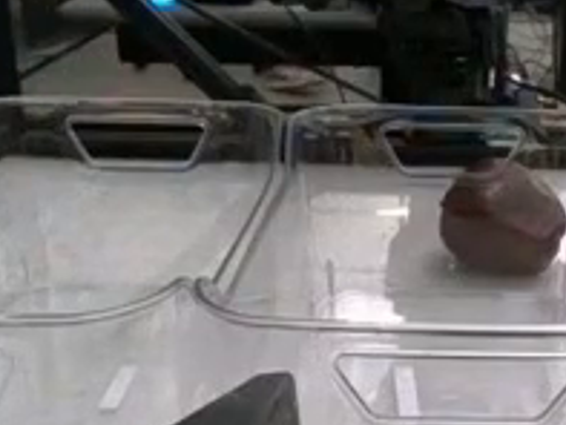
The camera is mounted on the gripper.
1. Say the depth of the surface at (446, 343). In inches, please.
That's 10.7 inches.
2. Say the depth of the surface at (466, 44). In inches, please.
That's 27.4 inches.
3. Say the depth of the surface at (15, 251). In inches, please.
That's 23.9 inches.
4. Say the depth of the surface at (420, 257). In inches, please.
That's 22.2 inches.
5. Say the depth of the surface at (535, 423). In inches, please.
That's 11.2 inches.
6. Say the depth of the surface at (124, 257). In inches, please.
That's 23.4 inches.
